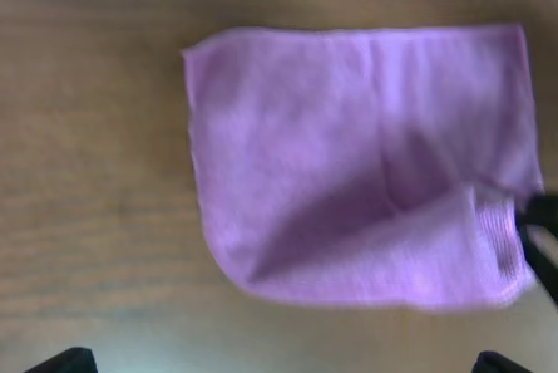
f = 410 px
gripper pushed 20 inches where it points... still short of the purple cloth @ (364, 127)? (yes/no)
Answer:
No
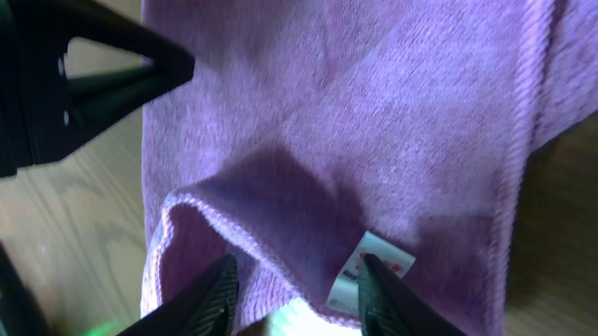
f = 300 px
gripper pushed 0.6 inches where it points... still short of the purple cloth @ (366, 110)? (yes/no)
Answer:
Yes
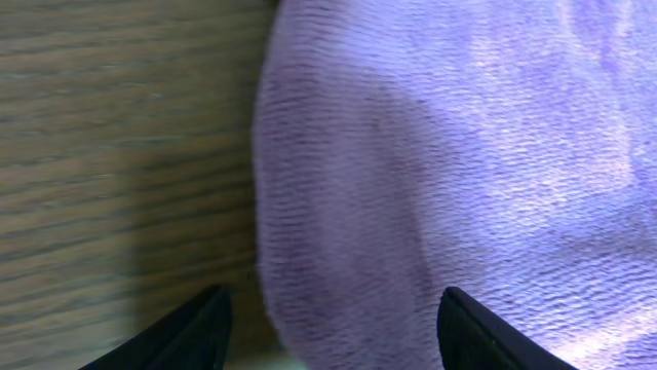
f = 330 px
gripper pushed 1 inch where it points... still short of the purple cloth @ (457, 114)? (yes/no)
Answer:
Yes
